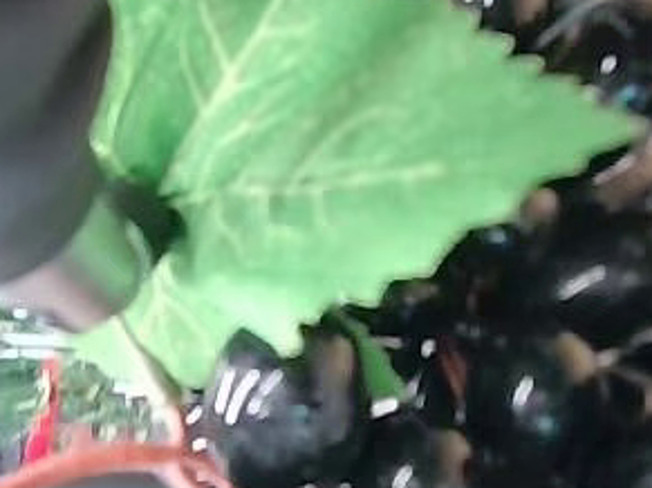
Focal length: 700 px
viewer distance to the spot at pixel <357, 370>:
10.2 centimetres
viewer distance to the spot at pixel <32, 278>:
7.5 centimetres
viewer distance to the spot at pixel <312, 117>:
9.5 centimetres
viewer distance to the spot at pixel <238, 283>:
9.9 centimetres
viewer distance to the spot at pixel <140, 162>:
10.2 centimetres
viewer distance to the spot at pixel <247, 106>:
9.6 centimetres
